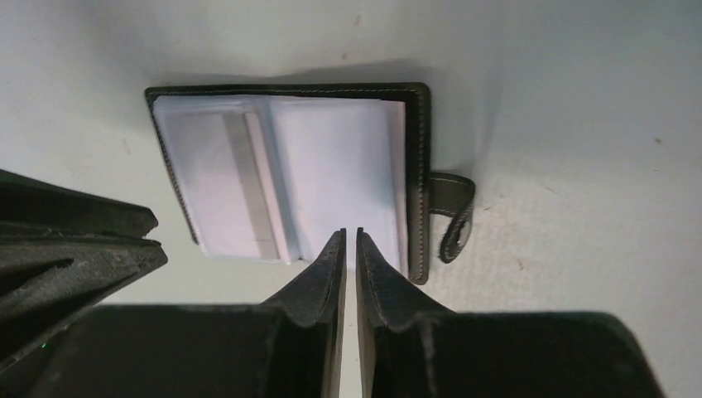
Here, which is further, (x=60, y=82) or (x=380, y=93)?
(x=60, y=82)

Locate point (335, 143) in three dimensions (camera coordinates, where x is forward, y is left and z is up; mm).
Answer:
(160, 8, 25)

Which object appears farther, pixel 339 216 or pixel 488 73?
pixel 339 216

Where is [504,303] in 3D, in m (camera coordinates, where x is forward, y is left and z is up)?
(0.184, -0.078, -0.054)

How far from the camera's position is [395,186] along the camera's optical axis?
16.0 centimetres

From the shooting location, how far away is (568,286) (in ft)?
0.545

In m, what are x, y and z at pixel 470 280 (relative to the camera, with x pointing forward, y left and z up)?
(0.184, -0.060, -0.042)

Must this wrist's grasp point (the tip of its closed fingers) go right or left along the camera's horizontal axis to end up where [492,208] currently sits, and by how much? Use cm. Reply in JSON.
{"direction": "right", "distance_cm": 6.4}

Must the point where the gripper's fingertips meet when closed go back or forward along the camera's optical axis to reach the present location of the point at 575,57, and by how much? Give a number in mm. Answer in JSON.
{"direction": "back", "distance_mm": 24}

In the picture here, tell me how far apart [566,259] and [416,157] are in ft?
0.273

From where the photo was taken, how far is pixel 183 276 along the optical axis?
10.90 inches

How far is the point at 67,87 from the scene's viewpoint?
22.4 centimetres

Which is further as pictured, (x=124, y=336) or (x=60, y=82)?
(x=60, y=82)

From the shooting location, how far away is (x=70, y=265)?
14.0 centimetres

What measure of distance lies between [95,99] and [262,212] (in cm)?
13.3

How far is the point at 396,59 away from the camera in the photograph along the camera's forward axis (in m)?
0.147

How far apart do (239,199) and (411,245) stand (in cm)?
9.5

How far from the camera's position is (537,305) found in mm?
177

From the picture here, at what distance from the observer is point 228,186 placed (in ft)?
0.632

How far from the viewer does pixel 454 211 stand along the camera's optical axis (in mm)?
166

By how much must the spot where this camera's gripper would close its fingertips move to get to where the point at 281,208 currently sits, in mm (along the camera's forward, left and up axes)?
(40, 37, 12)

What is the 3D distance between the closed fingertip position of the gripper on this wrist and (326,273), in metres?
0.053

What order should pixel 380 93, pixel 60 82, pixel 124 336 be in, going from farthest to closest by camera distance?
pixel 60 82, pixel 380 93, pixel 124 336

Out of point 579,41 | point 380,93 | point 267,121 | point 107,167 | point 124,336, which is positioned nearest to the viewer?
point 124,336

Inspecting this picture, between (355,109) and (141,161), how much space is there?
16.3 cm

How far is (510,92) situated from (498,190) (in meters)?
0.042

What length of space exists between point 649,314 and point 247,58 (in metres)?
0.220
